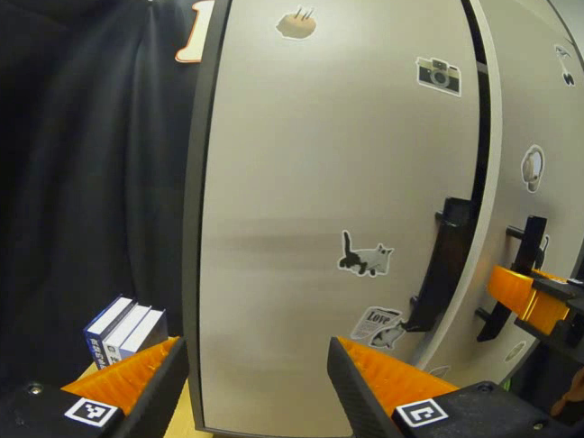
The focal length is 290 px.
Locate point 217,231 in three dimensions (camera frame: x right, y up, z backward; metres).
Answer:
(-0.063, -0.012, -0.237)

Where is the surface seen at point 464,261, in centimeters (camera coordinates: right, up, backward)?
(15.0, -4.2, -21.5)

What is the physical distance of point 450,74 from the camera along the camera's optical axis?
0.210 metres

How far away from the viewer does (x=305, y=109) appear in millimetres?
217

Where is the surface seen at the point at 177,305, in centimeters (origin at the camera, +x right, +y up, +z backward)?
(-35.9, -32.0, -83.3)

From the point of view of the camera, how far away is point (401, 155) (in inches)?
8.96

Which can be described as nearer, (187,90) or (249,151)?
(249,151)

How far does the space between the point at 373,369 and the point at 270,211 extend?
0.162m

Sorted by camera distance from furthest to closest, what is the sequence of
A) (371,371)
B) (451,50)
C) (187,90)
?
1. (187,90)
2. (451,50)
3. (371,371)

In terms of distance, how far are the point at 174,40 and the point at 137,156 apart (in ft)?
1.432

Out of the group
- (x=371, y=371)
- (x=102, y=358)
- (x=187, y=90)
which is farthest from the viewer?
(x=187, y=90)

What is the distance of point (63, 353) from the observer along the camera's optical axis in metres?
0.512

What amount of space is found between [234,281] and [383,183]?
0.535ft

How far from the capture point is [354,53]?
0.207 m

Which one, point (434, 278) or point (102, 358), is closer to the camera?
point (434, 278)

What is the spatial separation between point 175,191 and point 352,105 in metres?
0.666

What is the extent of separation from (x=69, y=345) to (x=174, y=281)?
404 millimetres

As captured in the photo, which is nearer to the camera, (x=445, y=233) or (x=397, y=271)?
(x=445, y=233)

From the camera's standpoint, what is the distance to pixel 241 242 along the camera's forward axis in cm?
24.2

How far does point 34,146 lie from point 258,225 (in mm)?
578

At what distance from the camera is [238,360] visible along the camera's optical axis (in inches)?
11.02

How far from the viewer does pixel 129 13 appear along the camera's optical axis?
1.771ft

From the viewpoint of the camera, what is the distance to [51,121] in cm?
44.1
